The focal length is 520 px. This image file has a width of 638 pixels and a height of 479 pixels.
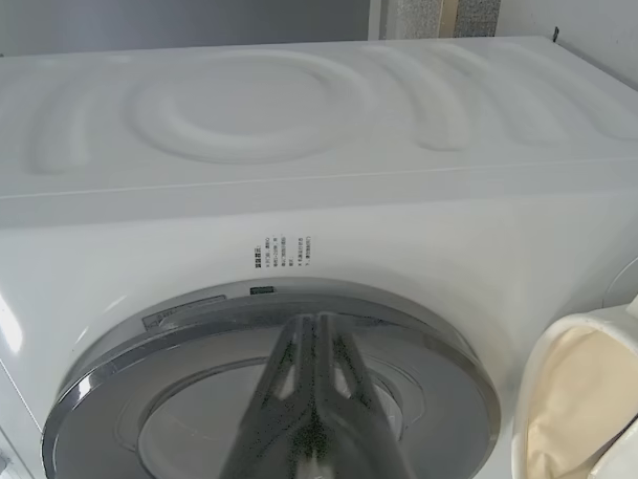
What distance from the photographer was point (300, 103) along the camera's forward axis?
0.57 m

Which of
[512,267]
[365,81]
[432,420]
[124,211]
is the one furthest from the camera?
[365,81]

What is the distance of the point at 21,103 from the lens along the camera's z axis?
22.88 inches

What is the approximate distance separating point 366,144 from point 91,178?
246 mm

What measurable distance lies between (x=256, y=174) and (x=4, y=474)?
0.48 metres

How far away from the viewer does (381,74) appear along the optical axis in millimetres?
644

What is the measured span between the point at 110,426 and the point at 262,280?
218mm

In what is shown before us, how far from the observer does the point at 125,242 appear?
0.40m

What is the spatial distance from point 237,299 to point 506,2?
2.627ft

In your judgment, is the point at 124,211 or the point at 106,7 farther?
the point at 106,7

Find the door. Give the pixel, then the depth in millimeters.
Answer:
[444,393], 509 millimeters

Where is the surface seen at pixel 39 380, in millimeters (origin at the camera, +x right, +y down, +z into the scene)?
(-265, 134, 481)

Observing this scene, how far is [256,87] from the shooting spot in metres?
0.60

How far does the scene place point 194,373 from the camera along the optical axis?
0.47 metres

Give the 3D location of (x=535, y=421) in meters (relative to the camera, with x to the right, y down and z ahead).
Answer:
(0.240, 0.202, 0.567)

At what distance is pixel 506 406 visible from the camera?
23.56 inches

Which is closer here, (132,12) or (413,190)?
(413,190)

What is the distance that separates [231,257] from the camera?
0.42 meters
